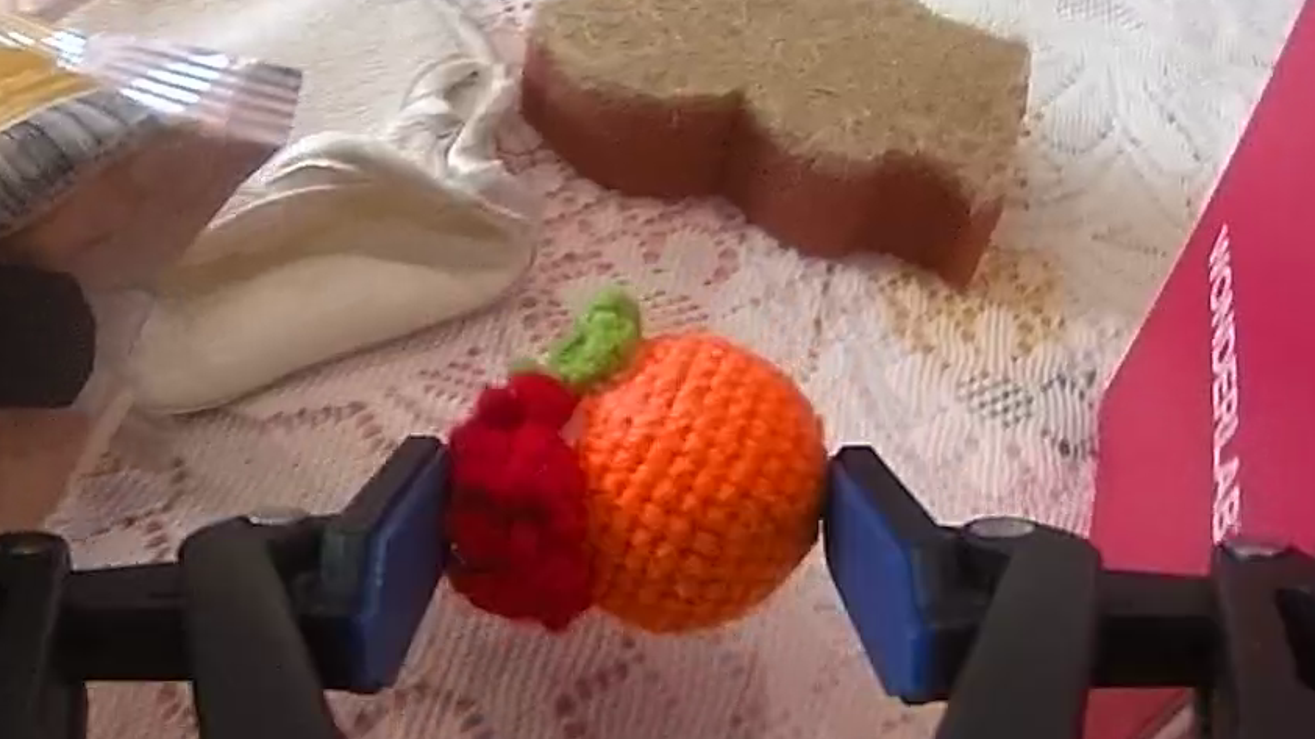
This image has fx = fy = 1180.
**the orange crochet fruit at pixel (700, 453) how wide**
2.6 cm.

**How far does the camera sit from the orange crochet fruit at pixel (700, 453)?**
12.0 cm.

